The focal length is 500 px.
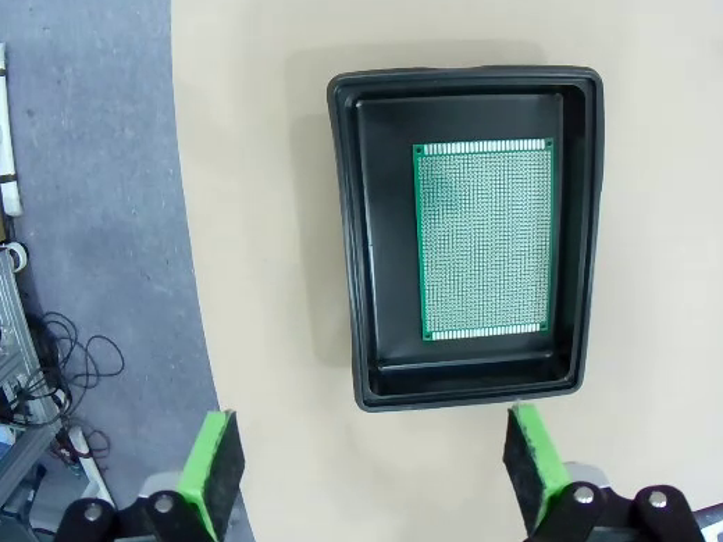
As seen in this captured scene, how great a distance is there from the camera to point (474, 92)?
24.4 centimetres

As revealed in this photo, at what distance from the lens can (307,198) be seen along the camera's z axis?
0.276 m

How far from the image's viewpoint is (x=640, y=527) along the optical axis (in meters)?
0.083

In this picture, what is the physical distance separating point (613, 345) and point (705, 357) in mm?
89

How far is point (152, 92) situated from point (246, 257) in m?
0.993

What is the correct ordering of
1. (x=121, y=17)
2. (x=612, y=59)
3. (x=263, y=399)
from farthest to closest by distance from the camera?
1. (x=121, y=17)
2. (x=263, y=399)
3. (x=612, y=59)

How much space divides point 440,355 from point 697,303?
18.7cm

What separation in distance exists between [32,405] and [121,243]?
23.68 inches

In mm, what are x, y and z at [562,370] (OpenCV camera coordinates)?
(123, 61, 285)

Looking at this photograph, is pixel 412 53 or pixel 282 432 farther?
pixel 282 432

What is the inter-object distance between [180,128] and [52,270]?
1.275 meters

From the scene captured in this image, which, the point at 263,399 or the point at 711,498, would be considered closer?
the point at 263,399

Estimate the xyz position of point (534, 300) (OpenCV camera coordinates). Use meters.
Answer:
(0.106, 0.018, 0.291)

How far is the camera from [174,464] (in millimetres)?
1495

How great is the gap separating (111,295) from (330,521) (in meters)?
1.135

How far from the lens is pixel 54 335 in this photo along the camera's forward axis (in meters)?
1.334

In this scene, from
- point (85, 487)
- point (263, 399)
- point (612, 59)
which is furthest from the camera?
point (85, 487)

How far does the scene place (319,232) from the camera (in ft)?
0.928

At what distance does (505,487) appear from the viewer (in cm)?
35.2

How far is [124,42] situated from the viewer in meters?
1.030

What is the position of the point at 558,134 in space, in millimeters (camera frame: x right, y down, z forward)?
(109, -76, 255)

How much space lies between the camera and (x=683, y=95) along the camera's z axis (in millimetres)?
243

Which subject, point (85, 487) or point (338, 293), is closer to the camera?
point (338, 293)
